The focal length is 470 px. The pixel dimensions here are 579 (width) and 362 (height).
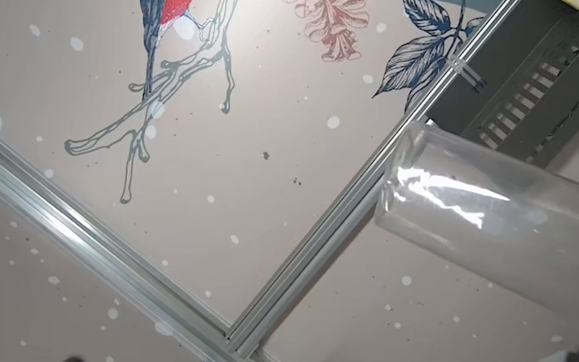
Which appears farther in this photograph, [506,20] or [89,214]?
[89,214]

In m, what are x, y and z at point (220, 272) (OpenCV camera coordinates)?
(-0.093, 0.113, 0.694)

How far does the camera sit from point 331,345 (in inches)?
28.08

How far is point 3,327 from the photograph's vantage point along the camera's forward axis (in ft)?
1.785

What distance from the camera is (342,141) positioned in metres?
0.626

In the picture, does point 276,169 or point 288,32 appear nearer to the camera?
point 288,32

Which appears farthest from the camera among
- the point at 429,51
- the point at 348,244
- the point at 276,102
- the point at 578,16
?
the point at 348,244

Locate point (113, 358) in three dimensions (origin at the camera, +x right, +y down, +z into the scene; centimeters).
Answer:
(-20.2, 18.7, 60.6)

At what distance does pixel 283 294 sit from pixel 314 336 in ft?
0.291

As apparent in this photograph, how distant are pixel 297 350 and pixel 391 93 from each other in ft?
1.205

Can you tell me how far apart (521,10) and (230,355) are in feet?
1.821

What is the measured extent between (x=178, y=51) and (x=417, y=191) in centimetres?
47.4

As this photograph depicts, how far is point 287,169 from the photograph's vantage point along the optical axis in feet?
2.115

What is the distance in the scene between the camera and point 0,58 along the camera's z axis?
0.638 meters

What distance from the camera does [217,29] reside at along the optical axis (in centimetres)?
60.3

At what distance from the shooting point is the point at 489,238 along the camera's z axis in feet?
0.703

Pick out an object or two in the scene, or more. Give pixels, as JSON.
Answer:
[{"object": "tall clear tube jar", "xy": [525, 231]}]

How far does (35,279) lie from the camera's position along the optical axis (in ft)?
1.987
